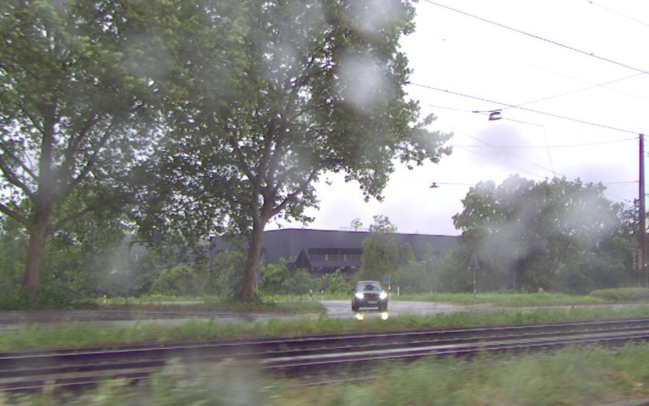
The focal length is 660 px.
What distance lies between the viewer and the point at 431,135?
96.9 feet

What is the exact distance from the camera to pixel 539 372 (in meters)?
7.05

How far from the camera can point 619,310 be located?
73.2ft

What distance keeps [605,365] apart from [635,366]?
14.6 inches

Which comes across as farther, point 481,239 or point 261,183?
point 481,239

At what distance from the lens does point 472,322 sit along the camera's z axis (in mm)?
17734

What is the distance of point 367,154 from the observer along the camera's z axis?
117 feet

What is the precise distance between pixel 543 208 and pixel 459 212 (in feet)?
26.4

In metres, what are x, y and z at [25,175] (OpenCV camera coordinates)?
(-14.73, -1.33, 31.50)

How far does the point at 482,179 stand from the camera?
230ft

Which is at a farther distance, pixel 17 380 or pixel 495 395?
pixel 17 380

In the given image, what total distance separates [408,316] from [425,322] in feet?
1.46

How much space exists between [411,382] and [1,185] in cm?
3117

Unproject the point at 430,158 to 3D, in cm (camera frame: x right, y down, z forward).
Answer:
(471, -191, 3096)

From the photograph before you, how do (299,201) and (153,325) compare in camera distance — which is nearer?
(153,325)

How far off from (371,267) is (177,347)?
2580 inches

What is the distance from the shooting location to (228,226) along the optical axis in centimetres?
3978

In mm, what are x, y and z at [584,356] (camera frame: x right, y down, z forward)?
(3082, 1775, 8171)

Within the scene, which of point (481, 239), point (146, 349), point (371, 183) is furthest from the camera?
point (481, 239)

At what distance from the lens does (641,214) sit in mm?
73582

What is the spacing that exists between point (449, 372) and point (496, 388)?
737 mm

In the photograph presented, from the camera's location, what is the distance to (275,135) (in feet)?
111

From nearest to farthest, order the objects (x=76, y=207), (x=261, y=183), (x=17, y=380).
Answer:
(x=17, y=380) → (x=76, y=207) → (x=261, y=183)
